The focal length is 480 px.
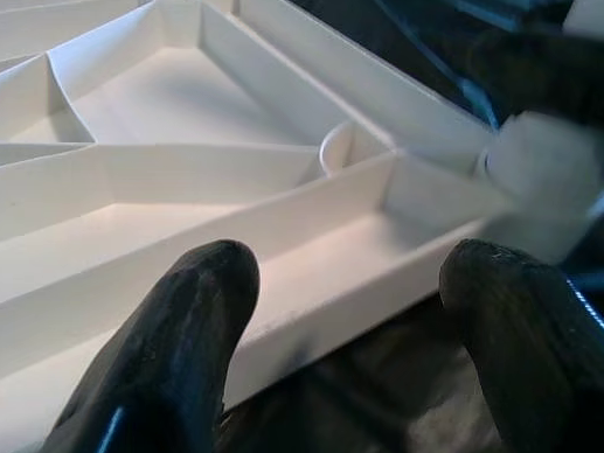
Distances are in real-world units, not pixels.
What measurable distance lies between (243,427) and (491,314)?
10.9 centimetres

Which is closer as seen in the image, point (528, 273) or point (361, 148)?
point (528, 273)

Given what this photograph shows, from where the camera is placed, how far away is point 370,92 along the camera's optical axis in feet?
0.894

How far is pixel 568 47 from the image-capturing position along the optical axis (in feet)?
0.498

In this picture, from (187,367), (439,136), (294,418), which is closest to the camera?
(187,367)

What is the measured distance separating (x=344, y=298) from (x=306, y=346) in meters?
0.023

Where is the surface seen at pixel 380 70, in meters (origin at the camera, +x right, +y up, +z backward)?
(0.044, 0.087, -0.263)

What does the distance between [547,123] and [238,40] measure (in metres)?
0.192

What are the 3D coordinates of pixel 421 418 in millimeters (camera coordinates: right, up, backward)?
(41, -65, -161)

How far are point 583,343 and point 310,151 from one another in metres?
0.153

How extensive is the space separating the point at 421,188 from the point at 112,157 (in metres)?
0.130

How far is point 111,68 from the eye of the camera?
0.919 ft

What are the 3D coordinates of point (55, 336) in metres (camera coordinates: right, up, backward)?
(-0.079, -0.035, -0.153)

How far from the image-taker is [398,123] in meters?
0.263

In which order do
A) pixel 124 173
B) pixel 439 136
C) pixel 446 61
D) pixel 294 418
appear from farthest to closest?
1. pixel 446 61
2. pixel 439 136
3. pixel 124 173
4. pixel 294 418

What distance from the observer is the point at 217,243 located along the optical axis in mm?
96

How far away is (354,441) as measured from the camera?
0.514 feet

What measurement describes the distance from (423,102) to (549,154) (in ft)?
0.275

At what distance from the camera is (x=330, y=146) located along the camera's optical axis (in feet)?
0.698

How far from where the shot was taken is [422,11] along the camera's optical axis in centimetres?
39.2

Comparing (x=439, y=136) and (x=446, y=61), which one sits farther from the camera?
(x=446, y=61)

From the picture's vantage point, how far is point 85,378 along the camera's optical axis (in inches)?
2.48
